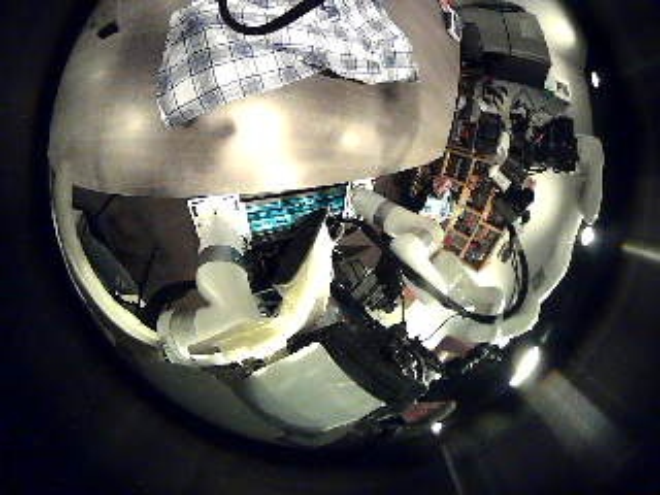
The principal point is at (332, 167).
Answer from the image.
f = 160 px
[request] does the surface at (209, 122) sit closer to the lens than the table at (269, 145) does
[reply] yep
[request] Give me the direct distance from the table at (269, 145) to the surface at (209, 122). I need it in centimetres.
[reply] Best guess: 11.0 centimetres.
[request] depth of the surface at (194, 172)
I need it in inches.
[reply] Estimated at 8.1 inches.
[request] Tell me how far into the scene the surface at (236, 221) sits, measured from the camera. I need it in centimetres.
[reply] Estimated at 34.1 centimetres.
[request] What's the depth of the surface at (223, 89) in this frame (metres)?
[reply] 0.178 metres, roughly.
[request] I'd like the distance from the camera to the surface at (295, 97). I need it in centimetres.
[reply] About 26.9 centimetres.
